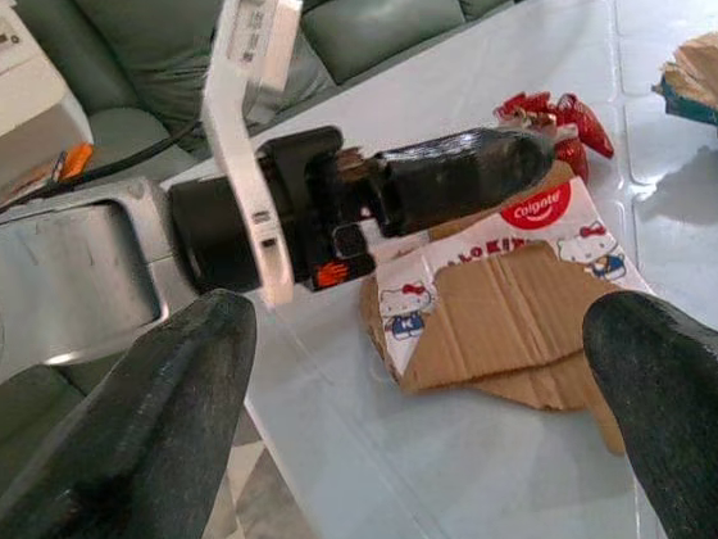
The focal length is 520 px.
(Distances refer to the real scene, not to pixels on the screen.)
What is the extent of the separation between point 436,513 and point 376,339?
8.4cm

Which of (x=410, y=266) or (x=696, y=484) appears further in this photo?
(x=410, y=266)

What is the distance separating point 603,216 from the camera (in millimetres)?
256

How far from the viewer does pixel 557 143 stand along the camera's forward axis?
269mm

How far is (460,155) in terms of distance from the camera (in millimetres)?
190

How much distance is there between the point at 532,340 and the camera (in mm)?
199

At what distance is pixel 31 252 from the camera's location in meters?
0.178

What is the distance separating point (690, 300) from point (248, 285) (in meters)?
0.180

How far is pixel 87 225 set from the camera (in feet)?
0.607

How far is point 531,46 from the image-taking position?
462 millimetres

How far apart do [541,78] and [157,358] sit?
0.410m

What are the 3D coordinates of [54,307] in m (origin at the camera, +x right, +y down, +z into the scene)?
(-0.105, 0.013, 0.180)

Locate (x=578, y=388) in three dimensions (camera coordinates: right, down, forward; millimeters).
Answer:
(78, 42, 181)

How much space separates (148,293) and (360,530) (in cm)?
11.5

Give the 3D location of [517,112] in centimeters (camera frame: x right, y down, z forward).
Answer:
(9.1, -9.1, 29.8)

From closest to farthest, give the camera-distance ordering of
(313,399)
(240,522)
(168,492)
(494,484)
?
(168,492) → (494,484) → (313,399) → (240,522)

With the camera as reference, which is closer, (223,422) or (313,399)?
(223,422)

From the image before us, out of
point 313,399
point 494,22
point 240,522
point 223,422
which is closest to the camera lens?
point 223,422

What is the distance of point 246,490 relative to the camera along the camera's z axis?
40.17 inches

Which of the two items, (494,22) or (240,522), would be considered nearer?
(494,22)

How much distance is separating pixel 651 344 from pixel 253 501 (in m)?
1.053

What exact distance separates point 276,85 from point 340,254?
0.067m

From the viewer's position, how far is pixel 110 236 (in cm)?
18.9
